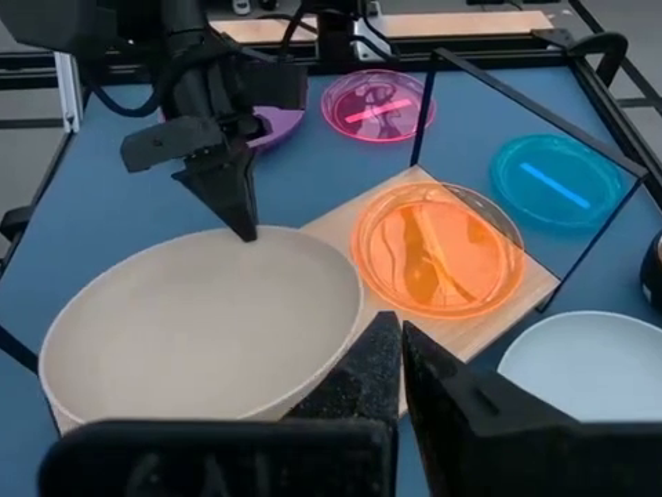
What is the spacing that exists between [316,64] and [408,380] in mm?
650

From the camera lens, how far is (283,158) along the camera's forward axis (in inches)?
22.06

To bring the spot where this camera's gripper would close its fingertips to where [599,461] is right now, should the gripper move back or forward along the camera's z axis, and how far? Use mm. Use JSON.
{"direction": "back", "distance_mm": 74}

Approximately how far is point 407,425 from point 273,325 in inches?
6.31

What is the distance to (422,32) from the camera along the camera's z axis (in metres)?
0.712

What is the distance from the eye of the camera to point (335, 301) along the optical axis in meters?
0.289

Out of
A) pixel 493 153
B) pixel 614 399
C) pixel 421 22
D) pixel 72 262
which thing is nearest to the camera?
pixel 614 399

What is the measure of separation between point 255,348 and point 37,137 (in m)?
1.967

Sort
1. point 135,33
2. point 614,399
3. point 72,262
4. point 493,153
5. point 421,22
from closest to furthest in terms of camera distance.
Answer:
1. point 135,33
2. point 614,399
3. point 72,262
4. point 493,153
5. point 421,22

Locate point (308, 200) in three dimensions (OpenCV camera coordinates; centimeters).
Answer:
(-2.6, -5.4, 51.4)

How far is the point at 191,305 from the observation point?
0.328 metres

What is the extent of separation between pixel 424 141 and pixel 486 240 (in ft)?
0.668

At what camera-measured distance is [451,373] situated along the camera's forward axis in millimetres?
73

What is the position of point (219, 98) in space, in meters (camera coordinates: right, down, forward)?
(-0.080, -0.108, 0.325)

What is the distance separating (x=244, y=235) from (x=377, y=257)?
12.7 cm

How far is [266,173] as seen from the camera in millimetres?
543

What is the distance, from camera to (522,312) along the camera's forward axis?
379mm

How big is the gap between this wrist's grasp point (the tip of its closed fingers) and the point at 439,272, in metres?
0.308

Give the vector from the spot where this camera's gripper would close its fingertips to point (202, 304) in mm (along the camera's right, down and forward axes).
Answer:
(-107, 21, 216)

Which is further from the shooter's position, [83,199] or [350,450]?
[83,199]

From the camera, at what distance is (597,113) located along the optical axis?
1.971ft

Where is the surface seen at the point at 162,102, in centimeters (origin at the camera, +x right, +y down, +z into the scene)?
(-12.3, -10.6, 32.9)

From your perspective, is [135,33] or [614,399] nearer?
[135,33]

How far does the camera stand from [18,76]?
666mm

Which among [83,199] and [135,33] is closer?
[135,33]

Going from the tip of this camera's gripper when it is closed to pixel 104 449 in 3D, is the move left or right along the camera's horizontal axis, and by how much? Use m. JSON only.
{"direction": "left", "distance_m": 0.033}

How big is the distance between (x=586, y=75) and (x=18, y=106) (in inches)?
85.32
